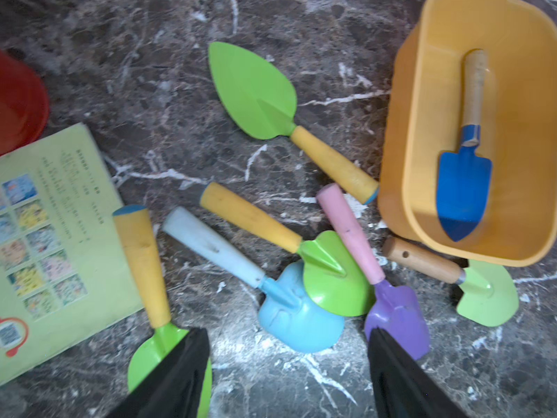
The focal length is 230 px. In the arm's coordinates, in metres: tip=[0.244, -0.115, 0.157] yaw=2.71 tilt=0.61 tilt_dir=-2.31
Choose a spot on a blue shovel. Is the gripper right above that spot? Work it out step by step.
Blue shovel: at (465, 170)
Spot straight below the gripper: (259, 280)
Gap right in the image: about 0.235 m
Gap up in the image: about 0.108 m
Image right, in the arm's axes = (cos(yaw), sin(yaw)) = (cos(2.71), sin(2.71)) = (-0.908, 0.418)
Image up, in the arm's axes = (-sin(yaw), cos(yaw)) = (-0.418, -0.908)
Move = gap right * image right + gap up * image up = 0.235 * (-0.908, 0.418) + 0.108 * (-0.418, -0.908) = (-0.259, 0.000) m
New position = tip + move = (0.244, -0.115) + (-0.259, 0.000) = (-0.015, -0.115) m
Length of the move = sqrt((-0.259)^2 + 0.000^2) = 0.259 m
Lined up (within 0.02 m)? 0.259 >= 0.02, so no
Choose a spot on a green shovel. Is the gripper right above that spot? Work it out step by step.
Green shovel: at (257, 92)
Spot straight below the gripper: (259, 280)
Gap right in the image: about -0.004 m
Gap up in the image: about 0.179 m
Image right, in the arm's axes = (cos(yaw), sin(yaw)) = (cos(2.71), sin(2.71)) = (-0.908, 0.418)
Image up, in the arm's axes = (-sin(yaw), cos(yaw)) = (-0.418, -0.908)
Move = gap right * image right + gap up * image up = -0.004 * (-0.908, 0.418) + 0.179 * (-0.418, -0.908) = (-0.071, -0.164) m
New position = tip + move = (0.244, -0.115) + (-0.071, -0.164) = (0.173, -0.279) m
Length of the move = sqrt((-0.071)^2 + (-0.164)^2) = 0.179 m
Lined up (within 0.02 m)? 0.179 >= 0.02, so no
